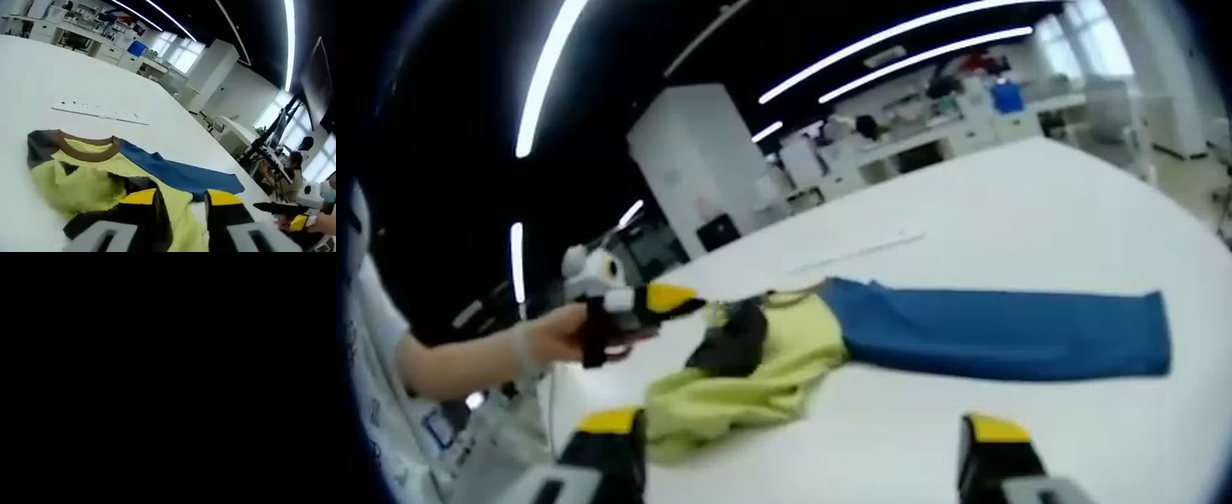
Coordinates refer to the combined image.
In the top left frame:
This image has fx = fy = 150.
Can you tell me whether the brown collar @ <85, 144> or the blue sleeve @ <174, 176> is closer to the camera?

brown collar

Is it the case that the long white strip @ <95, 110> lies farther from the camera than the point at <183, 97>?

No.

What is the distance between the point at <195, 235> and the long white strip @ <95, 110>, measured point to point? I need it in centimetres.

35.9

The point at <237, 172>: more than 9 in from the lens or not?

Yes.

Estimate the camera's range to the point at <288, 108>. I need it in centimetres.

67.9

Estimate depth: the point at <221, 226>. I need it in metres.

0.058

